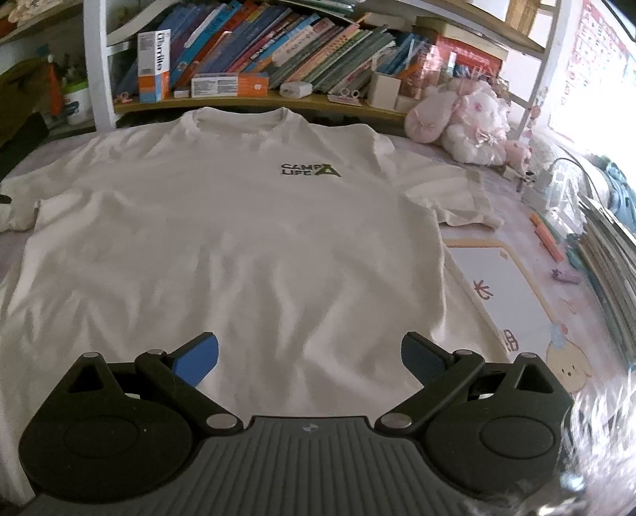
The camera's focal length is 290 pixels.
### Where along the depth axis is the shirt seen at (238, 237), counting from the camera? Answer in m.
About 0.272 meters from the camera.

### For the log: distance between the plush toy seen at (465, 118) and the drawing board seen at (496, 286)? Answer in m.
It comes to 0.357 meters.

### Does the small dark logo seen at (310, 170) appear closer to the camera than the plush toy seen at (465, 118) in this picture?
Yes.

